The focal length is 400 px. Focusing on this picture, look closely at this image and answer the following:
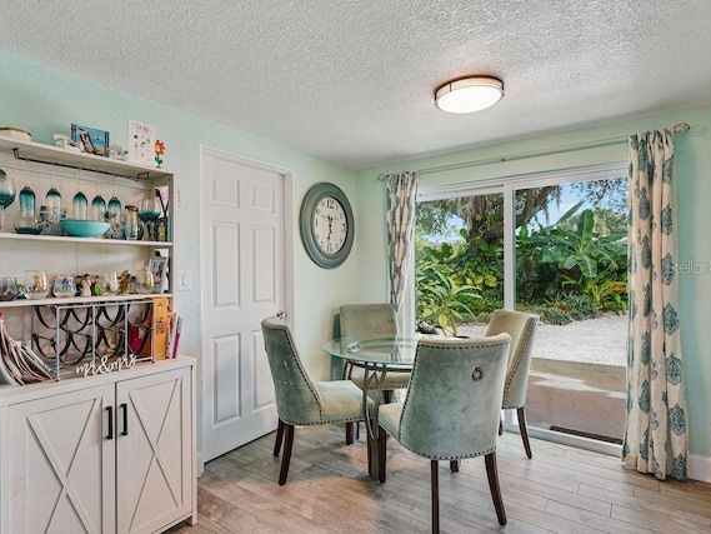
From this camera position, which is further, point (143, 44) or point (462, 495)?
point (462, 495)

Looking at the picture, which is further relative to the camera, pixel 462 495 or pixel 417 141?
pixel 417 141

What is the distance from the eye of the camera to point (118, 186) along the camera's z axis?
82.7 inches

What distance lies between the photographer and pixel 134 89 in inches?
84.2

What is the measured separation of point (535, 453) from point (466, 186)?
211 centimetres

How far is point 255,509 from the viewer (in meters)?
2.14

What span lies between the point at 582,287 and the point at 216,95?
281 centimetres

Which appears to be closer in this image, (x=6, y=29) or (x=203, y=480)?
(x=6, y=29)

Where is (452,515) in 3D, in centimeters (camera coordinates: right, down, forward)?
(50, 129, 211)

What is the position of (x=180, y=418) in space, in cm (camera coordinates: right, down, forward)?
(-86, 75, 196)

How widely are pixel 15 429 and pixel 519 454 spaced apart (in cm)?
282

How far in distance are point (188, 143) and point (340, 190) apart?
162 cm

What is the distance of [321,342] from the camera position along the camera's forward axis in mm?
3625

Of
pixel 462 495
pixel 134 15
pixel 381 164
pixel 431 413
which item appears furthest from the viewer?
pixel 381 164

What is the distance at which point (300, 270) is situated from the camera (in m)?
3.40

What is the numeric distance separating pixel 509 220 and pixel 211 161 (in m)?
2.32

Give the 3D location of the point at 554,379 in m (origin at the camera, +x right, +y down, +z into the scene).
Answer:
(1.52, 0.86, 3.17)

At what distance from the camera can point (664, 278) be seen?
99.7 inches

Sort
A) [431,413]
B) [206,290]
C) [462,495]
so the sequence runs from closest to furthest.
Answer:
[431,413]
[462,495]
[206,290]

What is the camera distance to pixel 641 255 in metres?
2.60

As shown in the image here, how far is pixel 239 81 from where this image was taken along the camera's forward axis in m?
2.10

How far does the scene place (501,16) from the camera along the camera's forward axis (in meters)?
1.60

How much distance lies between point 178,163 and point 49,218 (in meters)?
0.87
